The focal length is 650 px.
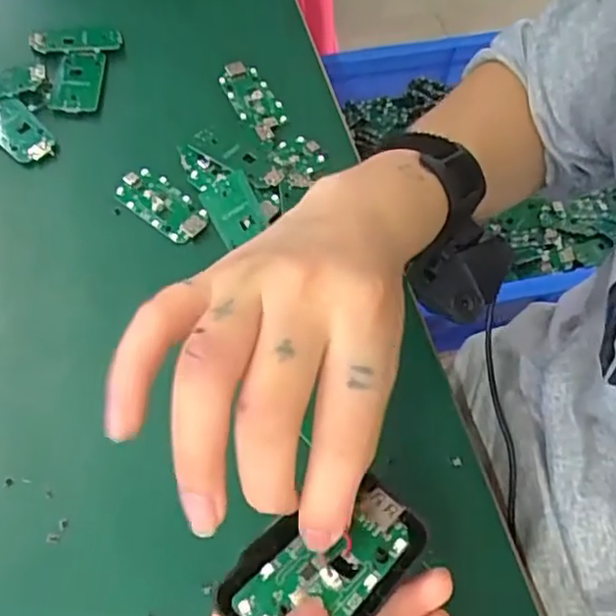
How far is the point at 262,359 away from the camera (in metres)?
0.19

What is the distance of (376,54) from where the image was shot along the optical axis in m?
0.84

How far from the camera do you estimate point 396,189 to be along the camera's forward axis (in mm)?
292

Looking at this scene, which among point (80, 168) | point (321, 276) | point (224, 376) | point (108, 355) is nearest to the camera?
point (224, 376)

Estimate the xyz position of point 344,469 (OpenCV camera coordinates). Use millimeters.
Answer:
(11, 49, 200)

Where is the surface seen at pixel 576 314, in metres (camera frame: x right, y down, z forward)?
(0.191, 0.005, 0.464)

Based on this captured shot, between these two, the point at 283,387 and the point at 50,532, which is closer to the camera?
the point at 283,387

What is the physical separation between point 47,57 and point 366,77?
50.8 cm

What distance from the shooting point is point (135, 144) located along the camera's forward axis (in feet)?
1.41

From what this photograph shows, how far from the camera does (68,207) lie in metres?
0.40

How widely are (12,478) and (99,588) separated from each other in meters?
0.07

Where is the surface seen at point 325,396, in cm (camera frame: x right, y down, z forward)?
(0.5, 2.7, 19.8)

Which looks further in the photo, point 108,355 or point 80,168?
point 80,168

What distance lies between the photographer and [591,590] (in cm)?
32.6

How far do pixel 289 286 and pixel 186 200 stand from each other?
0.23m

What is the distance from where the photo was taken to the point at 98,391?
1.131 feet

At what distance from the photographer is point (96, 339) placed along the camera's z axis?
0.36m

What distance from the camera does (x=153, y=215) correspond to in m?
0.40

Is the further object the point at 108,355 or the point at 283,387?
the point at 108,355

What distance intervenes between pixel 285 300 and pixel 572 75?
8.45 inches

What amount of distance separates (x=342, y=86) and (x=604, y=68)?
59.8 cm

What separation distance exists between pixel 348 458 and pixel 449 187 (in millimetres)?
162

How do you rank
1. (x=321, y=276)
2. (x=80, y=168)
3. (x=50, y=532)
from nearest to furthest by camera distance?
(x=321, y=276) → (x=50, y=532) → (x=80, y=168)
